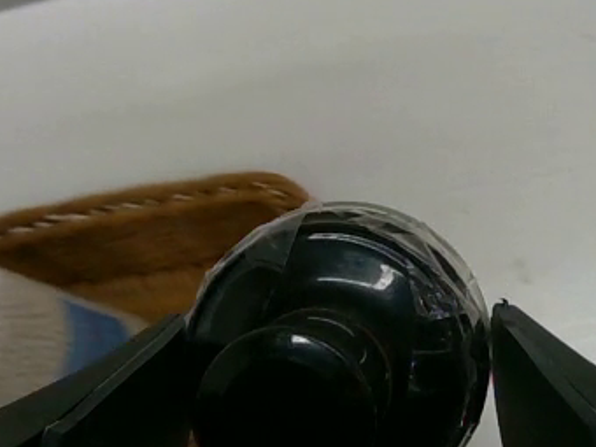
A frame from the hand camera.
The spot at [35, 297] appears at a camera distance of 0.279 m.
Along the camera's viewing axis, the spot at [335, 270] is 0.124 m out.
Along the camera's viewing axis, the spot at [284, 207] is 0.309 m out.
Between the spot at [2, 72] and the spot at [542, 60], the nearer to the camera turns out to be the spot at [542, 60].
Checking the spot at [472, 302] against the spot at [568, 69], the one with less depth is the spot at [472, 302].
